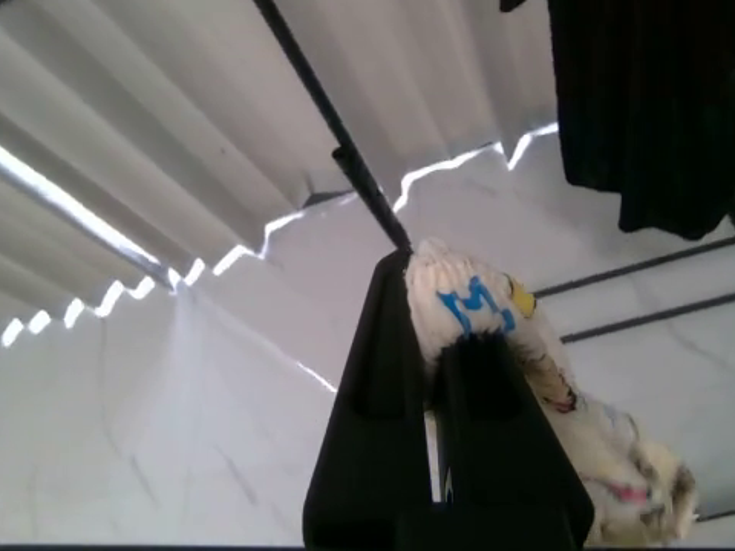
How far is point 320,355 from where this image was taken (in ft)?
4.836

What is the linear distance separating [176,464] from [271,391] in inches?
14.29

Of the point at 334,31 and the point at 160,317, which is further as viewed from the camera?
the point at 160,317

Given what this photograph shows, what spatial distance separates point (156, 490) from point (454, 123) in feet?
4.570

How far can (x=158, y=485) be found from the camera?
1.470 meters

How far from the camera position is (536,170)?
1.490 meters

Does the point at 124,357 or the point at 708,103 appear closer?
the point at 708,103

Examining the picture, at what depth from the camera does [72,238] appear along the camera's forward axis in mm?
1638

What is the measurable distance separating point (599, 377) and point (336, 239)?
906mm

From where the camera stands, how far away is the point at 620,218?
3.018 ft

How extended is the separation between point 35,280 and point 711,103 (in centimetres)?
203.8

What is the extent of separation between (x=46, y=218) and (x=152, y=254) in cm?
33.9

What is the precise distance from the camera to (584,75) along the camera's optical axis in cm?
76.3

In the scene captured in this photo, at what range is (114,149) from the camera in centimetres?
138.6

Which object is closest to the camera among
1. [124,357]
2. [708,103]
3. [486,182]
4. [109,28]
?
[708,103]

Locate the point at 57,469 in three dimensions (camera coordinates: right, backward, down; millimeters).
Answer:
(-1040, -1660, 651)

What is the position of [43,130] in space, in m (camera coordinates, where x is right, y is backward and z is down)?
(-0.849, -1.302, -0.380)

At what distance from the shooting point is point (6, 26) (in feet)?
3.561

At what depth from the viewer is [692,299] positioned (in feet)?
3.732

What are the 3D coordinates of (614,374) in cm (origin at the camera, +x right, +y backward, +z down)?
(57.0, -113.0, 22.8)

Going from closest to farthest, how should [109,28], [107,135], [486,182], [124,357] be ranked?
[109,28]
[107,135]
[486,182]
[124,357]

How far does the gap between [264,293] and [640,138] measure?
1228 millimetres

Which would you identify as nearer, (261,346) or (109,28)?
(109,28)
